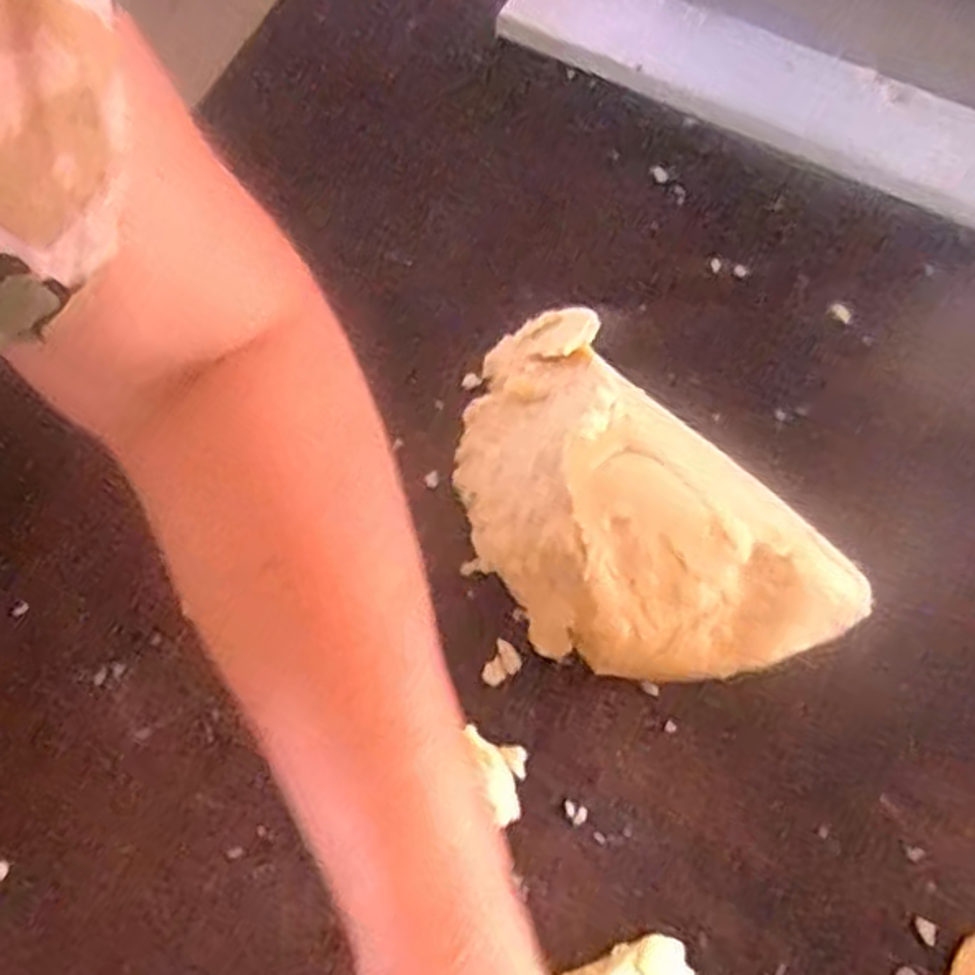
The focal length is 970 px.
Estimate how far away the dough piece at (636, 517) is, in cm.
52.2
